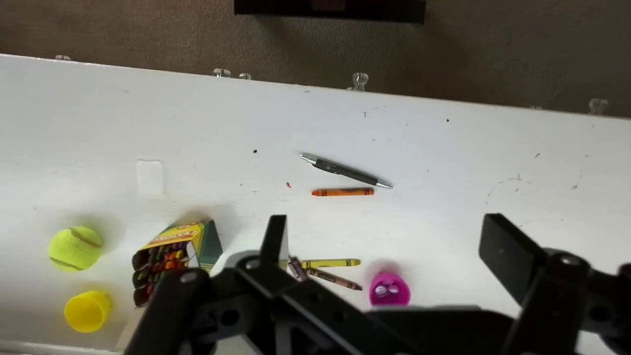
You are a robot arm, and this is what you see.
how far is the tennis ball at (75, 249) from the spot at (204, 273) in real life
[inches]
19.6 inches
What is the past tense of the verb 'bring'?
The past tense of 'bring' is 'brought'.
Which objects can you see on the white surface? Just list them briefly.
Tennis ball, yellow cup, crayon box, loose crayons, pen, pink container
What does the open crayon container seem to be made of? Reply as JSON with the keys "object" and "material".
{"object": "crayon box", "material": "cardboard"}
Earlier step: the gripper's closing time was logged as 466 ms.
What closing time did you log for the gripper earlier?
The gripper's closing time was logged as 466 ms.
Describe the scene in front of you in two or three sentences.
A white surface holds a tennis ball, a yellow cup, an open box of crayons, a pen, some loose crayons and a small pink container. My black gripper reaches in from the bottom of the view. Beyond the far edge of the surface is a dark brownish floor.
